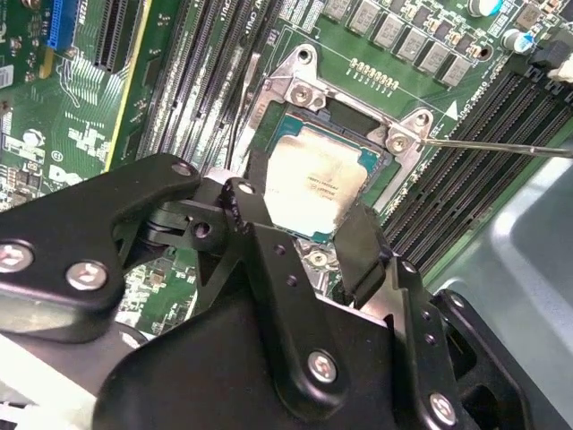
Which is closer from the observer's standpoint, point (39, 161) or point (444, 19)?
point (444, 19)

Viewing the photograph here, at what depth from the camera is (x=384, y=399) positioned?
0.235 feet

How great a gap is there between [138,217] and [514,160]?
159 mm

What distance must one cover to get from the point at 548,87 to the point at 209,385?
15.2 cm

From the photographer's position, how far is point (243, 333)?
70 mm

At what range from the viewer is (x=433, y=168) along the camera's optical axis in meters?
0.160

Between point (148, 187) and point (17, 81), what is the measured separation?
7.7 cm

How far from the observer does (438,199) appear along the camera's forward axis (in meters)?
0.168

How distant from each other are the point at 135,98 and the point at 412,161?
0.385 ft

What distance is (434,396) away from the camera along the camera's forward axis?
7.0 cm

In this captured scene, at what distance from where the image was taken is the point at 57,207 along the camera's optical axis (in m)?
0.070

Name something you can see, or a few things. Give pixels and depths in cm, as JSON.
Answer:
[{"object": "cpu", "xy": [314, 180], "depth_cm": 15.9}]

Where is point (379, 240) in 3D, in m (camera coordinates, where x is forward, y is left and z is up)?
(0.128, -0.034, -0.010)

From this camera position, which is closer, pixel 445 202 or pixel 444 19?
pixel 444 19

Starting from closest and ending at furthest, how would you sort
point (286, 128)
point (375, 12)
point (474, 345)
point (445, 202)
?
point (474, 345), point (375, 12), point (286, 128), point (445, 202)

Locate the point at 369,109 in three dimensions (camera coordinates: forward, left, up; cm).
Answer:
(14.2, -3.4, 4.2)

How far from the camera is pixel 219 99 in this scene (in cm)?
14.7

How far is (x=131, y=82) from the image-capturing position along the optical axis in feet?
0.371
